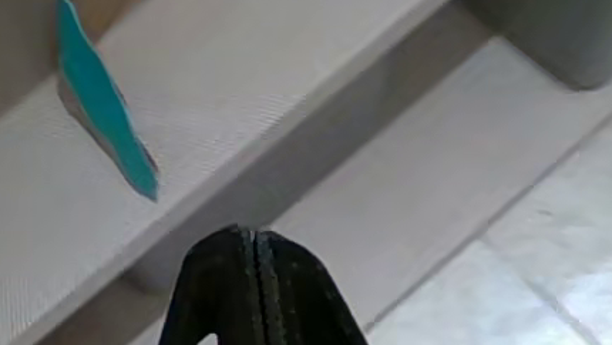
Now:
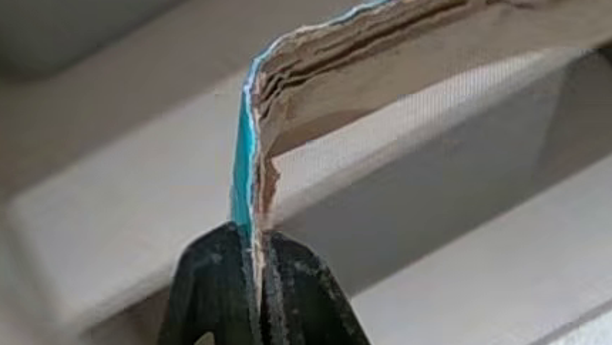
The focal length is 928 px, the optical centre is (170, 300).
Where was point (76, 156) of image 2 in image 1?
out of view
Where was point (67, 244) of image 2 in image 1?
out of view
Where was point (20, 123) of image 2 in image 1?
out of view
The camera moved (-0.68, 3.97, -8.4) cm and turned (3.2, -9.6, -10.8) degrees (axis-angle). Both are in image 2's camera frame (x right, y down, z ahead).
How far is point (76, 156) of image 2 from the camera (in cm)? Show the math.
Match in image 1: out of view, so can't triangulate
Depth ≈ 39.5 cm
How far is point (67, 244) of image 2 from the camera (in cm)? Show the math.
Match in image 1: out of view, so can't triangulate
Depth ≈ 38.3 cm
